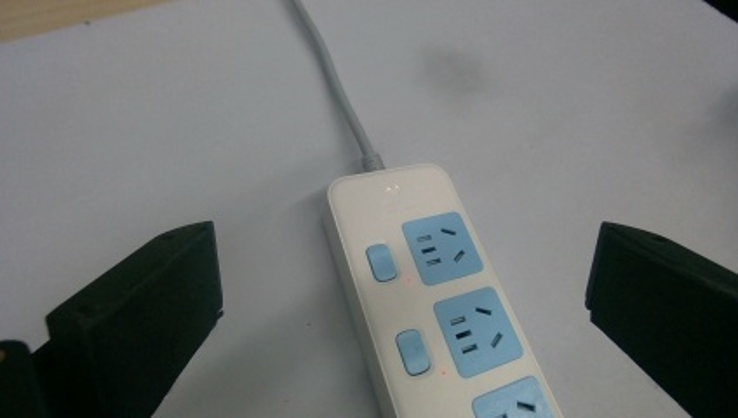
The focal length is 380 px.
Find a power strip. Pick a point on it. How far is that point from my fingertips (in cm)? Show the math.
Where the fingertips would meet: at (403, 230), depth ≈ 11.2 cm
Power strip: at (451, 364), depth ≈ 16.1 cm
Ahead = object depth - fingertip depth = 16.1 - 11.2 = 4.9 cm
Right of the fingertips ≈ 2.6 cm
Down from the fingertips ≈ 6.1 cm
Straight-line distance = sqrt(ahead^2 + right^2 + down^2) = sqrt(4.9^2 + 2.6^2 + 6.1^2) = 8.2 cm
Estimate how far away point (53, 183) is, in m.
0.193
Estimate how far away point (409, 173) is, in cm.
20.6
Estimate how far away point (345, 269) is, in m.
0.180
